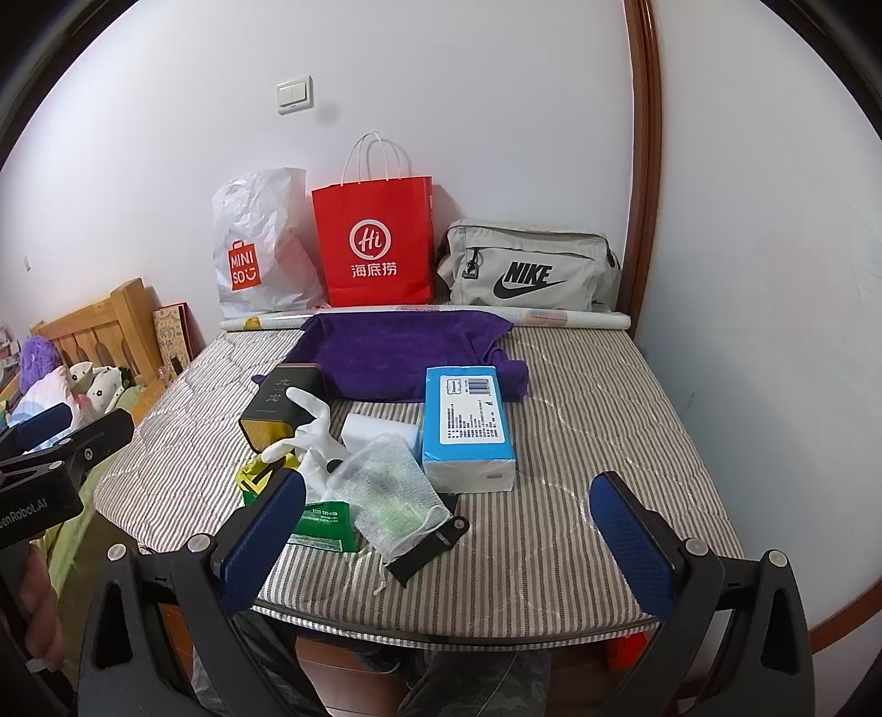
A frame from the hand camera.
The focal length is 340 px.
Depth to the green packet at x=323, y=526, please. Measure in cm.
28.5 centimetres.
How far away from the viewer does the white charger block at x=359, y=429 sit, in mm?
345 millimetres.
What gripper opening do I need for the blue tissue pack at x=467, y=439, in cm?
8.7 centimetres.
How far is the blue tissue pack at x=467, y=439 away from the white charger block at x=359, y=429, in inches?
4.4 inches.
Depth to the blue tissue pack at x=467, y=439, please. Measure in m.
0.331 metres.
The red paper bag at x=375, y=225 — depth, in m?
0.612 metres.
